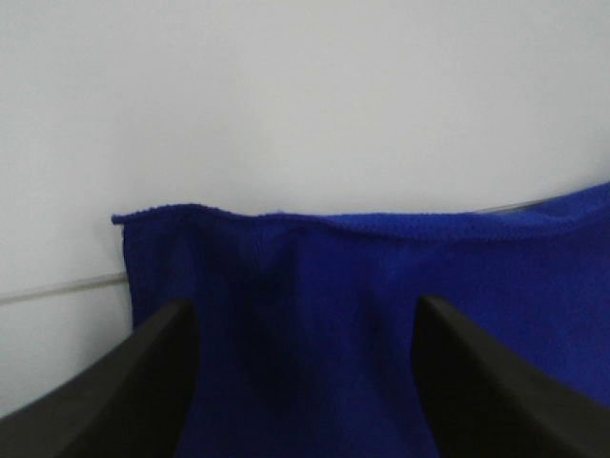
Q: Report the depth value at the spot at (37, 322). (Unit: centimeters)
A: The spot at (37, 322) sits about 15.0 centimeters away.
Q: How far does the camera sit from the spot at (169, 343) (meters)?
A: It's about 0.097 meters away.
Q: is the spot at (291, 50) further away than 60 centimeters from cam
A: No
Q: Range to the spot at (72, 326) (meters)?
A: That's 0.152 meters.
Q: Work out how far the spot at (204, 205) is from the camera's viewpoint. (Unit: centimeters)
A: 18.0 centimeters.
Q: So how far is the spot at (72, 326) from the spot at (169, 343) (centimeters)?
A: About 7.3 centimeters apart.
